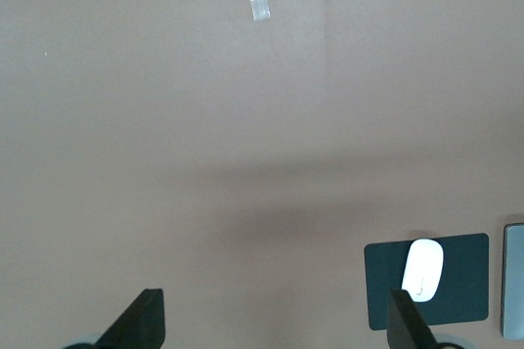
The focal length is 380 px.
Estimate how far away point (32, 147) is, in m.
0.59
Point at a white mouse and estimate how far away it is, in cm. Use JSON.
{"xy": [423, 269], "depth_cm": 61.5}
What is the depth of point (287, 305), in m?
0.65
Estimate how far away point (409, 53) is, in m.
0.56
